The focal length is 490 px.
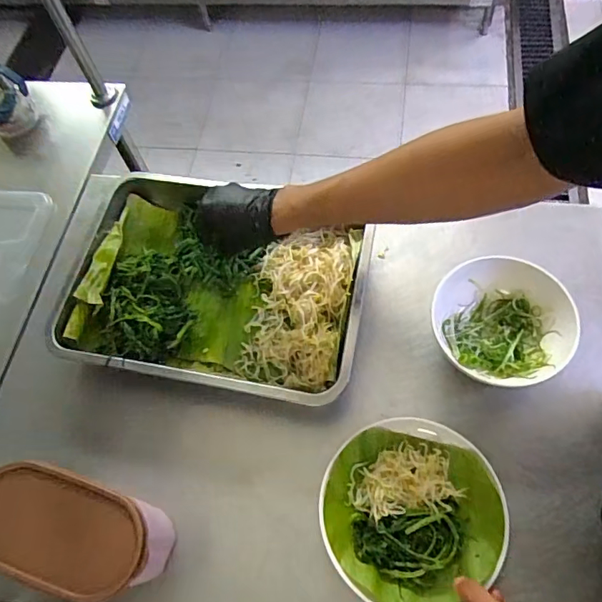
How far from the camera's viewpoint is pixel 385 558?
513 millimetres

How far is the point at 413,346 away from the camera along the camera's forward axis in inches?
25.10

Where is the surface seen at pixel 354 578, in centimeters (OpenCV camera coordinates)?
(5.5, 28.9, 51.0)

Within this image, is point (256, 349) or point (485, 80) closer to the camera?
point (256, 349)

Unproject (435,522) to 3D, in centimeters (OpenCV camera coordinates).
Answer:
(14.3, 23.6, 52.3)

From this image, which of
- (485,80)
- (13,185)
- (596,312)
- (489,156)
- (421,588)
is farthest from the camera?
(485,80)

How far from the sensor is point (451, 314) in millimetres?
632

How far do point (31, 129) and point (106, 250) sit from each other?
35.9 cm

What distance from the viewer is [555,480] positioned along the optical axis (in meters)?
0.550

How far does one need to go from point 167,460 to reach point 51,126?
0.668 meters

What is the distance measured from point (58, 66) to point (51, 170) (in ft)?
1.364

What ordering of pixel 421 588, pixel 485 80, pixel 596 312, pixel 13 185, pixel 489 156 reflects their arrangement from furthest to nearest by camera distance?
1. pixel 485 80
2. pixel 13 185
3. pixel 596 312
4. pixel 421 588
5. pixel 489 156

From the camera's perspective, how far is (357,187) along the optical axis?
50.5cm

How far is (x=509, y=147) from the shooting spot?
415 millimetres

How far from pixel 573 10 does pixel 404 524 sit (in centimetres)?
250.9

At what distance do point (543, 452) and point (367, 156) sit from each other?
5.238ft

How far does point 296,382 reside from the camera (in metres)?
0.597

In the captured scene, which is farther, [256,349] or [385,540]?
[256,349]

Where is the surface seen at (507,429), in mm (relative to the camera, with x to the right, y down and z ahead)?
(243, 150, 574)

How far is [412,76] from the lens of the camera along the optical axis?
193.2 centimetres

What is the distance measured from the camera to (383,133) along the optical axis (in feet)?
6.352

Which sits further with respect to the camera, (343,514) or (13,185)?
(13,185)

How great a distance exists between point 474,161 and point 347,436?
1.109ft
